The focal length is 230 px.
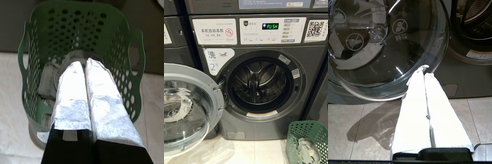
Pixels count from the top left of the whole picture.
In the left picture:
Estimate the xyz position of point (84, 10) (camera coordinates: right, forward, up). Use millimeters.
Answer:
(7, 712, 221)

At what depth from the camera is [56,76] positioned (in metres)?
0.822

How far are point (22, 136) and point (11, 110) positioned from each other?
10.7 centimetres

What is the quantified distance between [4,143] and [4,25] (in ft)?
1.339

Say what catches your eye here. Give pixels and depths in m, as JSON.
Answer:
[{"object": "laundry", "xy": [48, 80], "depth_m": 0.831}, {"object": "basket", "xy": [82, 23], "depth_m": 0.751}]

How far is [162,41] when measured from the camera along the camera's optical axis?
0.815 meters

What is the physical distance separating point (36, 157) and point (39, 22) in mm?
435

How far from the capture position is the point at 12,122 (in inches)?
31.24

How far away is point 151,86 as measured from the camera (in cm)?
97.8

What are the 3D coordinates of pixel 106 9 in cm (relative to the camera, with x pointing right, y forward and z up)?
(7.3, 70.4, 22.3)

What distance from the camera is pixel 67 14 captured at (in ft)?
2.350

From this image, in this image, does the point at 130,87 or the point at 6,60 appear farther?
the point at 6,60

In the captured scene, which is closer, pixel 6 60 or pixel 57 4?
pixel 57 4

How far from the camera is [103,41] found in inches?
31.64

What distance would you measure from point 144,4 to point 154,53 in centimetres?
24.4

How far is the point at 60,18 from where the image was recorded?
28.57 inches

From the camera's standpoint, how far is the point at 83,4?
2.261 ft

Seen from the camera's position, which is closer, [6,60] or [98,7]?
[98,7]
